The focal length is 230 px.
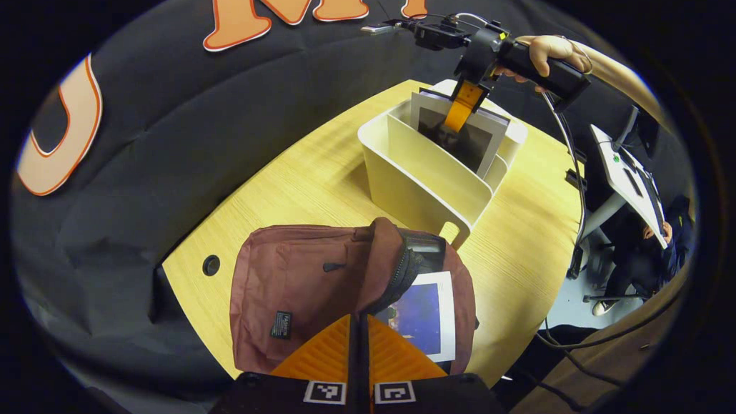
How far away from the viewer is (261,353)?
26.8cm

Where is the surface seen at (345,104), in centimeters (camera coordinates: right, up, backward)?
(-6.3, 36.4, -64.6)

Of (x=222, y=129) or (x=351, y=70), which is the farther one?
(x=351, y=70)

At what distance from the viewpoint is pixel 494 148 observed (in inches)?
12.68

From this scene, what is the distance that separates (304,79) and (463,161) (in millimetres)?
402

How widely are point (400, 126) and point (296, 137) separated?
1.046 ft

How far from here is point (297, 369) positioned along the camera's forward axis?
2.84 inches

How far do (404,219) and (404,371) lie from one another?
39.0cm

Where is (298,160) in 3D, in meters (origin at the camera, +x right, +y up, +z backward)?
(-0.180, 0.142, -0.571)

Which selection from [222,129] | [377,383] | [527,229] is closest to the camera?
[377,383]

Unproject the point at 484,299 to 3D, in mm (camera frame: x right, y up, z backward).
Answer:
(229, -192, -364)

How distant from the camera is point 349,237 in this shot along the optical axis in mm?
391

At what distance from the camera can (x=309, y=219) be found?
1.561 ft

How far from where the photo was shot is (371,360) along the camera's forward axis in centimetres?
8.3

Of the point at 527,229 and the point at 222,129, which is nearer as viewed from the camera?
the point at 222,129

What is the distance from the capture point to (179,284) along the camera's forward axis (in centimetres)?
37.5

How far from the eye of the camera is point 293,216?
0.480m

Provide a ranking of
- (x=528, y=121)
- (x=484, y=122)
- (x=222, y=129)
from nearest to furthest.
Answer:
(x=484, y=122) → (x=222, y=129) → (x=528, y=121)

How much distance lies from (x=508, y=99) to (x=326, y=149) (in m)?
1.113

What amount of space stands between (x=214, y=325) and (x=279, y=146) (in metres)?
0.513

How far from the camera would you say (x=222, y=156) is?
40.9 cm

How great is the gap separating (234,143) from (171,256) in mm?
365

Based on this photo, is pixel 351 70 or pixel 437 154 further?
pixel 351 70
